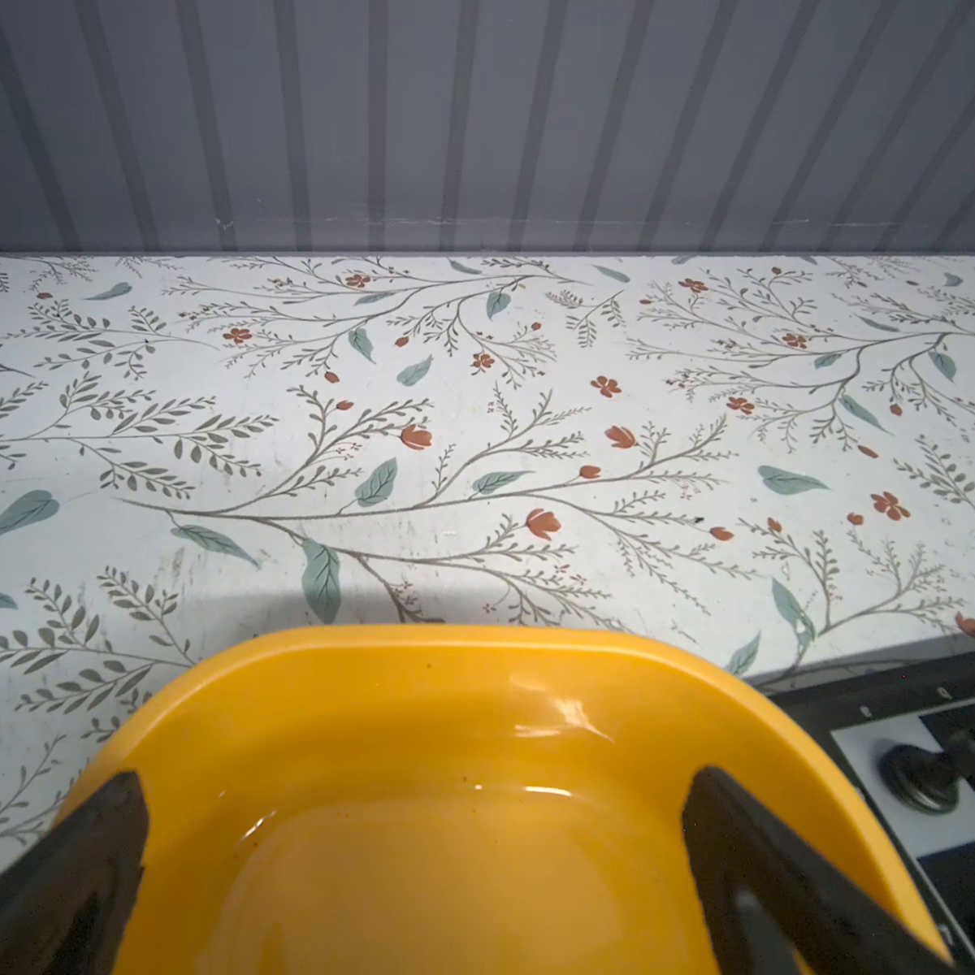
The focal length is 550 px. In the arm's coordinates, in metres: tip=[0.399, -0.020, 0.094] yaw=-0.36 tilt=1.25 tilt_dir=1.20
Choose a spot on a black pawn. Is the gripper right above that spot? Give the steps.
Black pawn: at (916, 773)
Where the gripper would land: (401, 903)
Offset right in the image ≈ 0.147 m
Offset up in the image ≈ 0.024 m
Image right, in the arm's axes = (cos(yaw), sin(yaw)) = (cos(-0.36), sin(-0.36)) = (0.936, -0.352)
Image up, in the arm's axes = (-sin(yaw), cos(yaw)) = (0.352, 0.936)
Move = offset right × image right + offset up × image up = 0.147 × (0.936, -0.352) + 0.024 × (0.352, 0.936) = (0.146, -0.029) m
Target = tip + move = (0.399, -0.020) + (0.146, -0.029) = (0.545, -0.049) m
Distance to move = √(0.146² + (-0.029)²) = 0.149 m
Lined up (within 0.02 m)? 0.149 ≥ 0.02, so no
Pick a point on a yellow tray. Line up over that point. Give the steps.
Yellow tray: at (418, 794)
Where the gripper would land: (401, 903)
Offset right in the image ≈ 0.004 m
Offset up in the image ≈ 0.025 m
Image right, in the arm's axes = (cos(yaw), sin(yaw)) = (cos(-0.36), sin(-0.36)) = (0.936, -0.352)
Image up, in the arm's axes = (-sin(yaw), cos(yaw)) = (0.352, 0.936)
Move = offset right × image right + offset up × image up = 0.004 × (0.936, -0.352) + 0.025 × (0.352, 0.936) = (0.013, 0.022) m
Target = tip + move = (0.399, -0.020) + (0.013, 0.022) = (0.412, 0.002) m
Distance to move = √(0.013² + 0.022²) = 0.026 m
Already lined up (within 0.02 m)? 0.026 ≥ 0.02, so no
